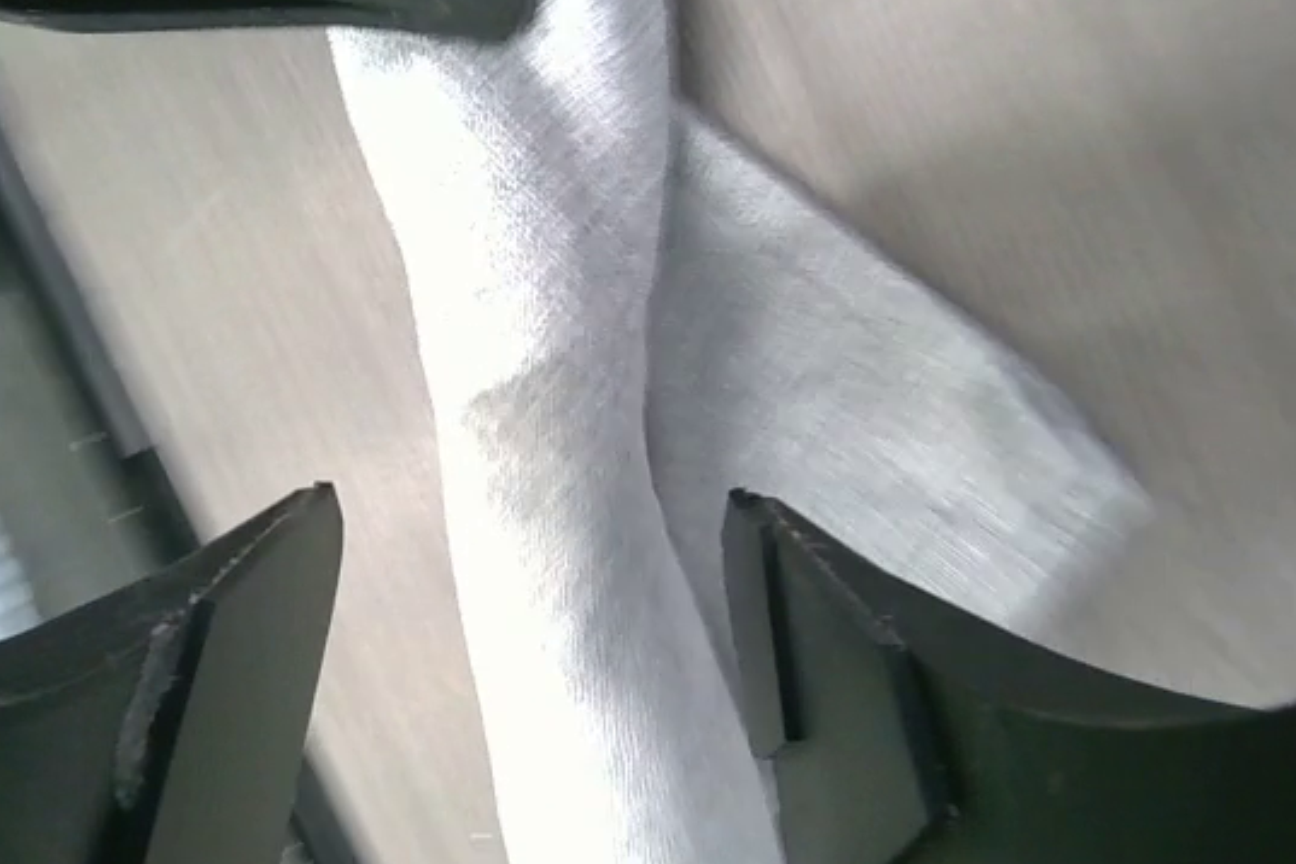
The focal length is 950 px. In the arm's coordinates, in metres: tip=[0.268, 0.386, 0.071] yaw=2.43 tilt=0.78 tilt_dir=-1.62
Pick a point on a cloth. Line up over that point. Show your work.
Cloth: pixel (693, 380)
Spot straight below the gripper: (590, 478)
Offset right in the picture ≈ 0.005 m
Offset up in the picture ≈ 0.011 m
Picture right, in the arm's axes = (cos(yaw), sin(yaw)) = (cos(2.43), sin(2.43)) = (-0.757, 0.653)
Picture up, in the arm's axes = (-sin(yaw), cos(yaw)) = (-0.653, -0.757)
Move = offset right × picture right + offset up × picture up = 0.005 × (-0.757, 0.653) + 0.011 × (-0.653, -0.757) = (-0.011, -0.005) m
Target = tip + move = (0.268, 0.386) + (-0.011, -0.005) = (0.257, 0.381) m
Distance to move = √((-0.011)² + (-0.005)²) = 0.012 m
Lined up before moving (within 0.02 m)? 0.012 < 0.02, so yes
